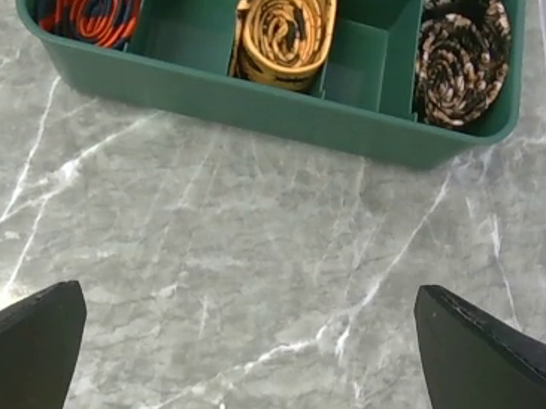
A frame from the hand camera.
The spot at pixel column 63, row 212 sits 38.4 centimeters from the camera.
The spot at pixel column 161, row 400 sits 36.5 centimeters from the camera.
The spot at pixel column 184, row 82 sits 34.9 centimeters from the camera.
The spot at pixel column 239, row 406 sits 37.2 centimeters from the camera.
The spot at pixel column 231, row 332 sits 38.4 centimeters from the camera.
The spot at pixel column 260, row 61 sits 36.6 centimeters from the camera.
